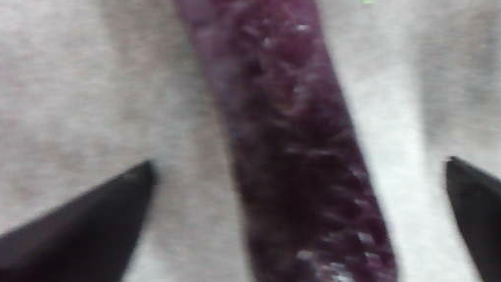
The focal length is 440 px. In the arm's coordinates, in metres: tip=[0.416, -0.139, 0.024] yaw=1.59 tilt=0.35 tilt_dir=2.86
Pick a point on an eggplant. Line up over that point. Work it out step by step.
Eggplant: at (273, 114)
Going straight down, the gripper lands at: (298, 173)
Gap right in the picture ~ -0.009 m
Gap up in the picture ~ 0.020 m
Picture right, in the arm's axes = (cos(yaw), sin(yaw)) = (cos(1.59), sin(1.59)) = (-0.019, 1.000)
Picture up, in the arm's axes = (-sin(yaw), cos(yaw)) = (-1.000, -0.019)
Move = gap right * picture right + gap up * picture up = -0.009 * (-0.019, 1.000) + 0.020 * (-1.000, -0.019) = (-0.020, -0.009) m
Goal = tip + move = (0.416, -0.139) + (-0.020, -0.009) = (0.396, -0.148) m
Length of the move = sqrt((-0.020)**2 + (-0.009)**2) = 0.022 m
Lined up already (within 0.02 m)? 0.022 >= 0.02, so no
